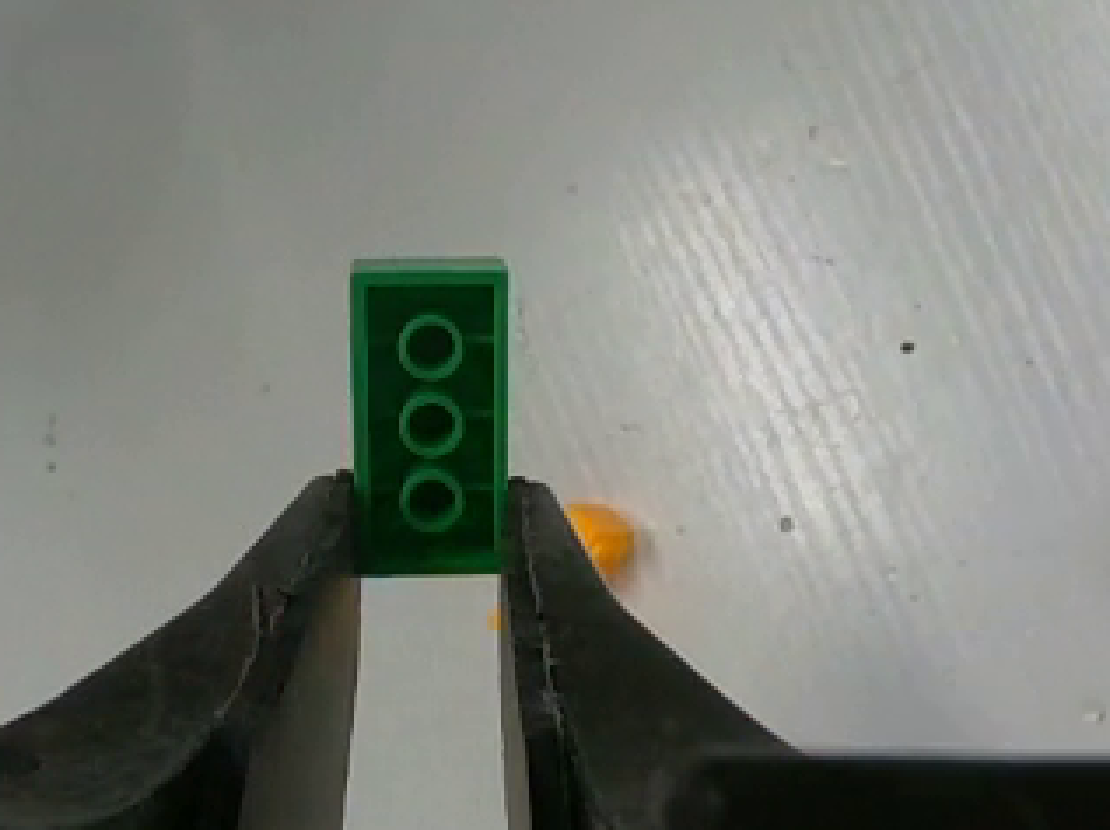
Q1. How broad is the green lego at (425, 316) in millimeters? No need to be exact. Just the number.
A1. 16

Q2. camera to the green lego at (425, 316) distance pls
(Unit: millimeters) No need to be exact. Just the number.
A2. 139

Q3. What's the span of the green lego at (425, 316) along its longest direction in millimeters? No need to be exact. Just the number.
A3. 31

